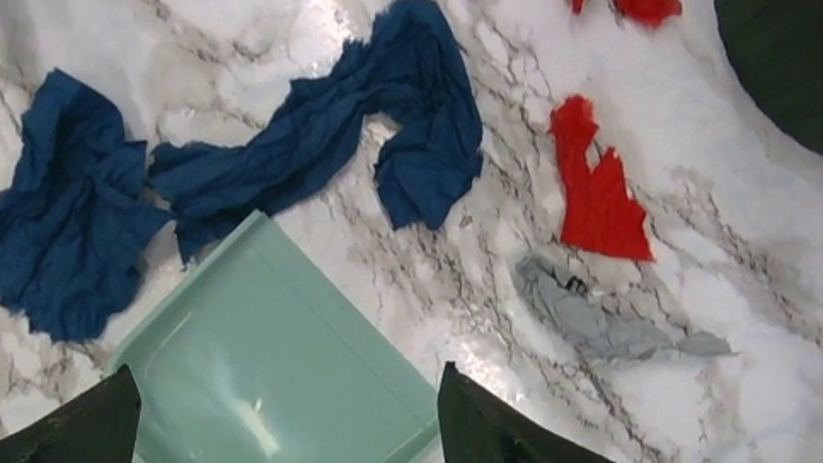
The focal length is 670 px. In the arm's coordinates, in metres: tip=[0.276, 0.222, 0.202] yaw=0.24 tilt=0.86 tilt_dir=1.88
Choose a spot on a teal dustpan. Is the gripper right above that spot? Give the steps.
Teal dustpan: at (283, 412)
Spot straight below the gripper: (331, 334)
Offset right in the picture ≈ -0.025 m
Offset up in the picture ≈ -0.039 m
Picture right, in the arm's axes = (cos(yaw), sin(yaw)) = (cos(0.24), sin(0.24)) = (0.971, 0.238)
Picture up, in the arm's axes = (-sin(yaw), cos(yaw)) = (-0.238, 0.971)
Move = offset right × picture right + offset up × picture up = -0.025 × (0.971, 0.238) + (-0.039) × (-0.238, 0.971) = (-0.015, -0.044) m
New position = tip + move = (0.276, 0.222) + (-0.015, -0.044) = (0.261, 0.178) m
Length of the move = √((-0.015)² + (-0.044)²) = 0.046 m
Lined up (within 0.02 m)? 0.046 ≥ 0.02, so no
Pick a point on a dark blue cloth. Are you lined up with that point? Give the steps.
Dark blue cloth: at (63, 237)
Spot straight below the gripper: (331, 334)
Offset right in the picture ≈ -0.135 m
Offset up in the picture ≈ 0.051 m
Picture right, in the arm's axes = (cos(yaw), sin(yaw)) = (cos(0.24), sin(0.24)) = (0.971, 0.238)
Picture up, in the arm's axes = (-sin(yaw), cos(yaw)) = (-0.238, 0.971)
Move = offset right × picture right + offset up × picture up = -0.135 × (0.971, 0.238) + 0.051 × (-0.238, 0.971) = (-0.143, 0.017) m
New position = tip + move = (0.276, 0.222) + (-0.143, 0.017) = (0.133, 0.239) m
Length of the move = √((-0.143)² + 0.017²) = 0.144 m
Lined up (within 0.02 m)? 0.144 ≥ 0.02, so no
